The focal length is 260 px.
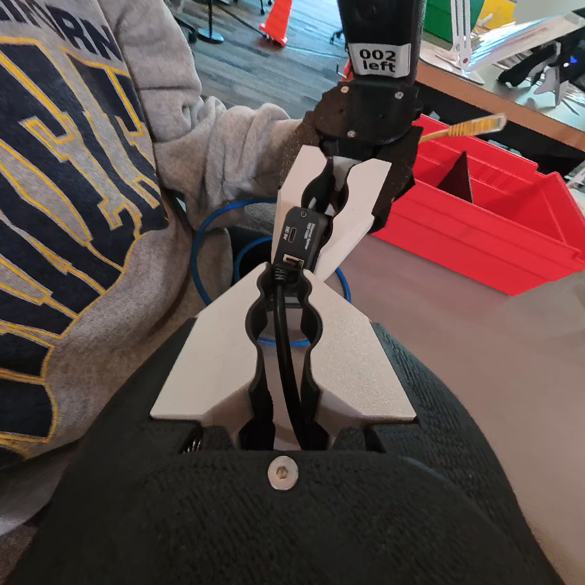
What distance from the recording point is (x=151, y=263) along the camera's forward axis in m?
0.230

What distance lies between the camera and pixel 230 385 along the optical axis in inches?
2.78

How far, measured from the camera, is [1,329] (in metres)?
0.134

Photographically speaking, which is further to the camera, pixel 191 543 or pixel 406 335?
pixel 406 335

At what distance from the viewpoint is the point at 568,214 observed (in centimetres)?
37.4

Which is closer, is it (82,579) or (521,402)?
(82,579)

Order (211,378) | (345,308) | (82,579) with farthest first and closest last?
(345,308) → (211,378) → (82,579)

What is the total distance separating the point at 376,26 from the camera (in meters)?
0.149

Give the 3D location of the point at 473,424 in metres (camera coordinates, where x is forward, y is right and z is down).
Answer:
(0.064, 0.043, 0.032)

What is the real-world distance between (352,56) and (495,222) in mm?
248

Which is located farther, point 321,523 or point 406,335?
point 406,335

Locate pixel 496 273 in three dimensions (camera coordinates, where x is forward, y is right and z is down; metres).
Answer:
(0.369, 0.281, -0.027)

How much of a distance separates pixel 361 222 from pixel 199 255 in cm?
21.8

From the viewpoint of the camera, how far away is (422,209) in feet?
1.063

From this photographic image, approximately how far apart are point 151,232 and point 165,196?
68 mm

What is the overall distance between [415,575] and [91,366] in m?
0.220

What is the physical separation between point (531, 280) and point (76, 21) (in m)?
0.529

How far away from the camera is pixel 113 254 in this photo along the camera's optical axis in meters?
0.195

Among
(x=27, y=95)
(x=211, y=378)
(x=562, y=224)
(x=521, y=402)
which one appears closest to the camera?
(x=211, y=378)

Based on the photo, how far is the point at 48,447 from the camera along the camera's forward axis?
0.154m

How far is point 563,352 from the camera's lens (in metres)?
0.358

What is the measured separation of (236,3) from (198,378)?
489.5 centimetres

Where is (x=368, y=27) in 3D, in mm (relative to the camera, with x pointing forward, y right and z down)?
(151, 43, -152)
